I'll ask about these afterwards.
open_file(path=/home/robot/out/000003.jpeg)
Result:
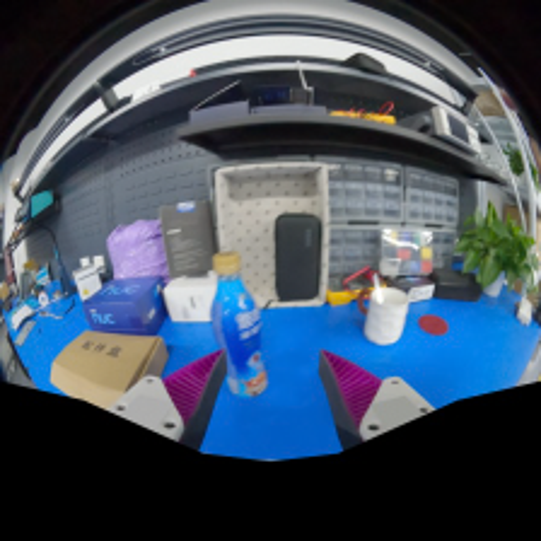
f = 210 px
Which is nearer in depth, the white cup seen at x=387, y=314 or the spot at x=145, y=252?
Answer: the white cup seen at x=387, y=314
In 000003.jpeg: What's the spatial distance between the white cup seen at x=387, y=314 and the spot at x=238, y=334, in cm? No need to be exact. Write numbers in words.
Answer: twenty-seven centimetres
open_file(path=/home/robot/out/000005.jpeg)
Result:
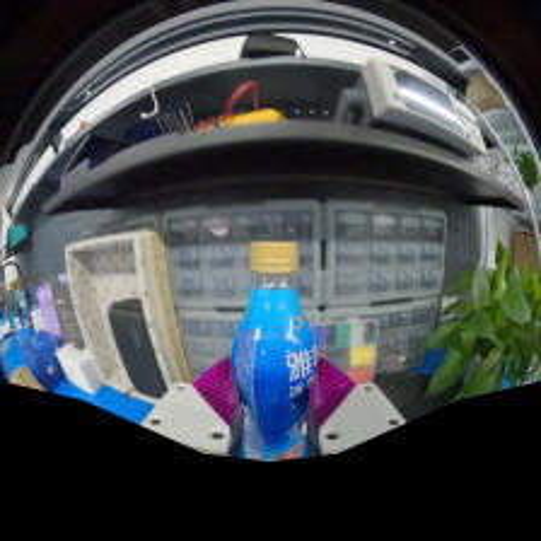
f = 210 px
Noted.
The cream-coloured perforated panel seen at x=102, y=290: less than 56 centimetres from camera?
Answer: yes
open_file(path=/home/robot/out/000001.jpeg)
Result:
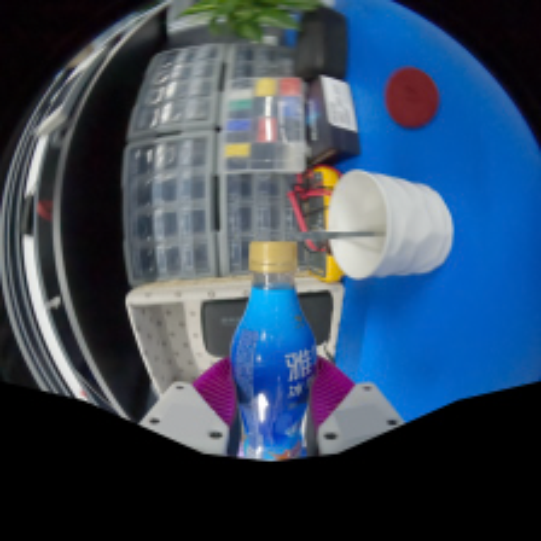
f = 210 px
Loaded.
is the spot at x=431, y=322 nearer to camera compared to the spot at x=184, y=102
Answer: yes
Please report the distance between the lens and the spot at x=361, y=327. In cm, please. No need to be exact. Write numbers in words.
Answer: twenty-eight centimetres
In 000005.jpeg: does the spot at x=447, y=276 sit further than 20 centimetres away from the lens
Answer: yes
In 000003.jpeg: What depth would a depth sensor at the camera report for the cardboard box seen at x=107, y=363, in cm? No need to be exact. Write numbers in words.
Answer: twenty-three centimetres
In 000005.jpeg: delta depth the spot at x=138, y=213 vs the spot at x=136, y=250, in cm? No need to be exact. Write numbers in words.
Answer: seventeen centimetres
